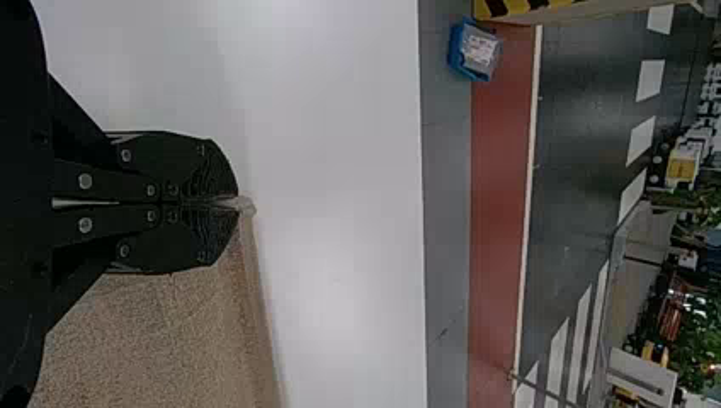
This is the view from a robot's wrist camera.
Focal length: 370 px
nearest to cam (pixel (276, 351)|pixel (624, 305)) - pixel (276, 351)
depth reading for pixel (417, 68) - 0.37 meters
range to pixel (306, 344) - 0.33 meters
